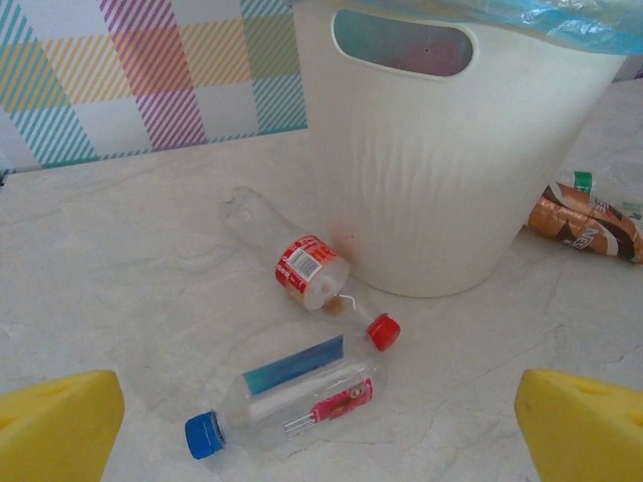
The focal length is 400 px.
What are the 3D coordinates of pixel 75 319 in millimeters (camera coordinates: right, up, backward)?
(-251, -81, -409)

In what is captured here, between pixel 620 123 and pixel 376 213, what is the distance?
555mm

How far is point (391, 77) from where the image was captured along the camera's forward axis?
24.0 cm

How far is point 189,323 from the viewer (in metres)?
0.402

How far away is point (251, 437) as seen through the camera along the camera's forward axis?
1.038 feet

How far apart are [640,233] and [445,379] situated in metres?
0.270

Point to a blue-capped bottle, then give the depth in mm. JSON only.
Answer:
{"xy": [292, 397], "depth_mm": 311}

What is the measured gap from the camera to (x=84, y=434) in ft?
0.262

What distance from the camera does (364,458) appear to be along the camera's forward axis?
313 mm

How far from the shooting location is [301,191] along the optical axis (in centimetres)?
53.8

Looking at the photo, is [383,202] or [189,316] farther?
[189,316]

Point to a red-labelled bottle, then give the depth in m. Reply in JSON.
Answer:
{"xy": [302, 265], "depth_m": 0.374}

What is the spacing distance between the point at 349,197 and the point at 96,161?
0.489m

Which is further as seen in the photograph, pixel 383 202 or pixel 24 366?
pixel 24 366

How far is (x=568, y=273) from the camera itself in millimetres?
430

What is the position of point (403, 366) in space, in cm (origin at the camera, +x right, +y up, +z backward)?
(8.1, -11.4, -36.4)

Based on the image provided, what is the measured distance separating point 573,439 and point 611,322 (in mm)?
399

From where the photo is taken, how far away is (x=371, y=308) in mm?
363
